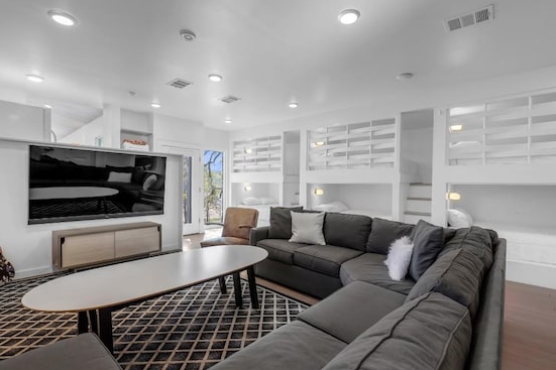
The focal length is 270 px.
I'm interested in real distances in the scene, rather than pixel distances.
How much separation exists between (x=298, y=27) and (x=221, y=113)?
10.8 feet

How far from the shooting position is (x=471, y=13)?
2.16 m

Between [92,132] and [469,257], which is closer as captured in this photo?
[469,257]

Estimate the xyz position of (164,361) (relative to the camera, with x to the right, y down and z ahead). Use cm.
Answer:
(-75, 118, 184)

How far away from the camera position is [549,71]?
3.01m

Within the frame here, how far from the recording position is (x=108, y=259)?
12.6 ft

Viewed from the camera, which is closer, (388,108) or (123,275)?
(123,275)

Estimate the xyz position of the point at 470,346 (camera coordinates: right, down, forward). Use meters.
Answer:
(0.60, 0.50, 0.81)

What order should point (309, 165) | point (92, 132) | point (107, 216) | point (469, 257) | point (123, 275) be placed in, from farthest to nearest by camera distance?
point (92, 132)
point (309, 165)
point (107, 216)
point (123, 275)
point (469, 257)

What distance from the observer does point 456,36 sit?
98.7 inches

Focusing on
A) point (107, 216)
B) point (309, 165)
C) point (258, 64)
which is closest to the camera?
point (258, 64)

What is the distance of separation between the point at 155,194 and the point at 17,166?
1.73 m

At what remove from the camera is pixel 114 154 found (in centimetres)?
422

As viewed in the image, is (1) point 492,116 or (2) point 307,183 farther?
(2) point 307,183

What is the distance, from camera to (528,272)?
316cm

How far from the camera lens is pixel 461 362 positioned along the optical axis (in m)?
0.70

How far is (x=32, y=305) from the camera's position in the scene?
5.47ft

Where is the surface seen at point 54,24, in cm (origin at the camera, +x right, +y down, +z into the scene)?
(-200, -144, 254)

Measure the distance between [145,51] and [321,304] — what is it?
3.08 m

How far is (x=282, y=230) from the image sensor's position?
357 cm

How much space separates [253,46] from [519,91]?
10.7 feet

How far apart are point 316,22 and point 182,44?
54.9 inches

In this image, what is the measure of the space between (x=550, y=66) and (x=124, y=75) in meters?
5.21
